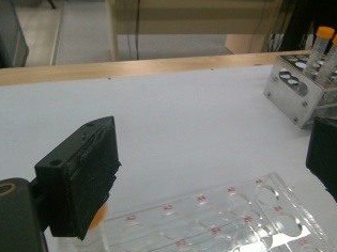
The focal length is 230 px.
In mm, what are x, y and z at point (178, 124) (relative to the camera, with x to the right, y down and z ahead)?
(14, -2, 328)

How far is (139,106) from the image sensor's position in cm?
35.5

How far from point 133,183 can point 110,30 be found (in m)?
1.52

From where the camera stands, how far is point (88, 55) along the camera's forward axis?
2039mm

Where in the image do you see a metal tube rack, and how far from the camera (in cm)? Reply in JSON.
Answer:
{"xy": [299, 95], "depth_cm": 33.0}

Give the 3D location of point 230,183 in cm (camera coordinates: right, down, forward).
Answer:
(7.0, 6.4, 25.7)

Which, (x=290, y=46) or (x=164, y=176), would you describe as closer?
(x=164, y=176)

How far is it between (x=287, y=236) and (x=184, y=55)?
2.14 metres

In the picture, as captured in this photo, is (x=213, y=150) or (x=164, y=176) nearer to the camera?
(x=164, y=176)

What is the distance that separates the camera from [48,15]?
2.76m

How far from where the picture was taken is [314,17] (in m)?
1.32

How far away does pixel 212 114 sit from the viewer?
351 millimetres

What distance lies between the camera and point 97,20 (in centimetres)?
274.3

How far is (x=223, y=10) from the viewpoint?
5.048 ft

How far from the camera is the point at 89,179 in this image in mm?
76

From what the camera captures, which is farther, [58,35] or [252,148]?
[58,35]

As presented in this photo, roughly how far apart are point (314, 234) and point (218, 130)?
0.19 m

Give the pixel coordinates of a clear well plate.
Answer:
(218, 221)
